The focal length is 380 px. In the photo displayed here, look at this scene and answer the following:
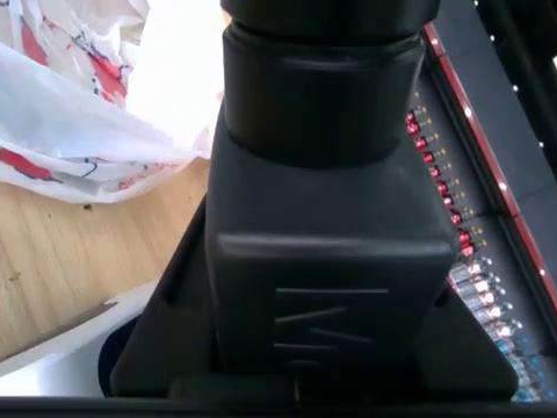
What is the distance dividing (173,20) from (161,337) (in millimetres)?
351

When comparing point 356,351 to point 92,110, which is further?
point 92,110

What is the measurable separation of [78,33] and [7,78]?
165 mm

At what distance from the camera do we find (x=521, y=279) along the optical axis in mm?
2385

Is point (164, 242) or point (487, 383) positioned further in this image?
point (164, 242)

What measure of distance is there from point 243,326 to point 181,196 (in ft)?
0.929

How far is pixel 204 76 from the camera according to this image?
1.130ft

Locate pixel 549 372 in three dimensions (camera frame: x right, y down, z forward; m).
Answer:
(1.633, 0.987, 2.370)

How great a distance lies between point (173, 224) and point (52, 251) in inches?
4.89

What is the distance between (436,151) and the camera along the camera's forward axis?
2.171m

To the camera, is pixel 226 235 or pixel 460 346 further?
pixel 460 346

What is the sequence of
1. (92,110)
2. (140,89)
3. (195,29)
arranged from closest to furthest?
(92,110), (140,89), (195,29)

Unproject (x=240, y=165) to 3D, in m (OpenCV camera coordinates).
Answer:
(-0.006, -0.007, 0.063)

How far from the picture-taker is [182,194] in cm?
33.7

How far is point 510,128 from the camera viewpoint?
253.2cm

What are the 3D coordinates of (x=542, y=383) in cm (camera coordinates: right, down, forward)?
(158.9, 105.5, 236.5)

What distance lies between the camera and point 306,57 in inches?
2.13

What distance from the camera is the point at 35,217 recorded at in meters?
0.175

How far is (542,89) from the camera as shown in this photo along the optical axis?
8.710 feet

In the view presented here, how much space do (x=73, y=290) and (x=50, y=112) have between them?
8.4 centimetres

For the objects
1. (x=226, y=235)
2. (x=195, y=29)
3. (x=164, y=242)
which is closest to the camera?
(x=226, y=235)

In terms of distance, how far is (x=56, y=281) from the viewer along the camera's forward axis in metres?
0.170
